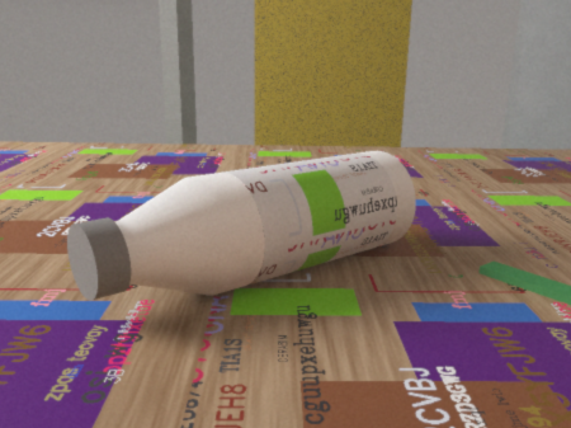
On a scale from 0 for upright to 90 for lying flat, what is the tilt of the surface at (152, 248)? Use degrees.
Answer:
18°
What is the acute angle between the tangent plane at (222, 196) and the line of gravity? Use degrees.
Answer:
54°
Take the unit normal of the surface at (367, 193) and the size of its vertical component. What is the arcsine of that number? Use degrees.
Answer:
28°
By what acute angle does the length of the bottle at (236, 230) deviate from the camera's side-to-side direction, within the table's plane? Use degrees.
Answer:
39°
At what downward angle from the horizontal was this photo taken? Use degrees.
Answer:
16°
